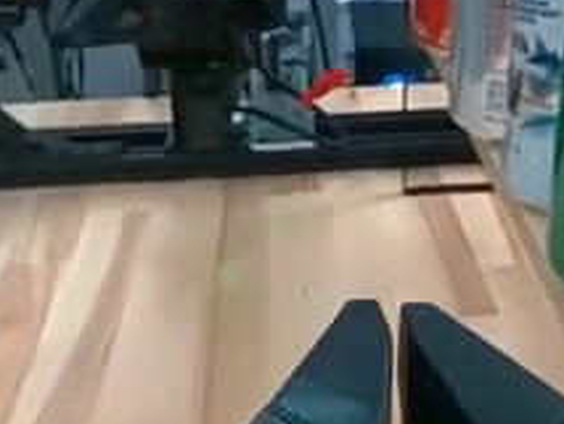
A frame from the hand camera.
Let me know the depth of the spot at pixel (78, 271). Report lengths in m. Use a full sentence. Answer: The distance between the lens and the spot at pixel (78, 271) is 0.562 metres.
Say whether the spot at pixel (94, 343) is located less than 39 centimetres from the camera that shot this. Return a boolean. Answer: false
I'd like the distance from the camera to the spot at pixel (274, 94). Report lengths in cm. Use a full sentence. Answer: From the viewpoint of this photo, the spot at pixel (274, 94) is 69.3 centimetres away.
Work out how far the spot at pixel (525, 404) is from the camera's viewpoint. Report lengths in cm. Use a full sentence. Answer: The range from the camera to the spot at pixel (525, 404) is 7.5 centimetres.
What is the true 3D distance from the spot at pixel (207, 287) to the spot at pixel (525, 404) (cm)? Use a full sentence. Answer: Taking depth into account, the spot at pixel (207, 287) and the spot at pixel (525, 404) are 46.8 centimetres apart.
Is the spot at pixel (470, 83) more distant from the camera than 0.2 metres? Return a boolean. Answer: true
